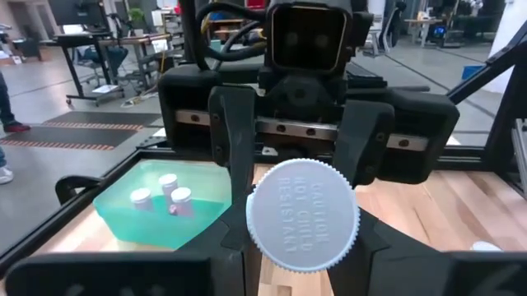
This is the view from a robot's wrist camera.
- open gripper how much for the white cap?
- about 1.0 inches
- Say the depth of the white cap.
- about 2.5 inches
